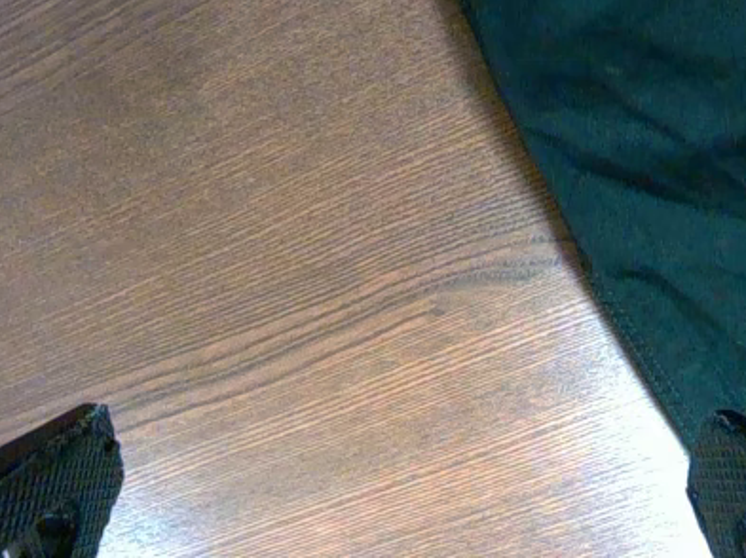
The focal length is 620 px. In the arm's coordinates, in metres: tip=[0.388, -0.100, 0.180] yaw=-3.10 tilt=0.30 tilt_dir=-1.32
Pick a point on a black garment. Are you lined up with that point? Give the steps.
Black garment: pixel (745, 29)
Spot straight below the gripper: (433, 236)
Offset right in the picture ~ 0.124 m
Offset up in the picture ~ 0.090 m
Picture right, in the arm's axes = (cos(yaw), sin(yaw)) = (cos(-3.10), sin(-3.10)) = (-0.999, -0.042)
Picture up, in the arm's axes = (-sin(yaw), cos(yaw)) = (0.042, -0.999)
Move = offset right * picture right + offset up * picture up = 0.124 * (-0.999, -0.042) + 0.090 * (0.042, -0.999) = (-0.120, -0.095) m
Goal = tip + move = (0.388, -0.100) + (-0.120, -0.095) = (0.268, -0.195) m
Distance to move = sqrt((-0.120)**2 + (-0.095)**2) = 0.153 m
Lined up (within 0.02 m)? 0.153 >= 0.02, so no
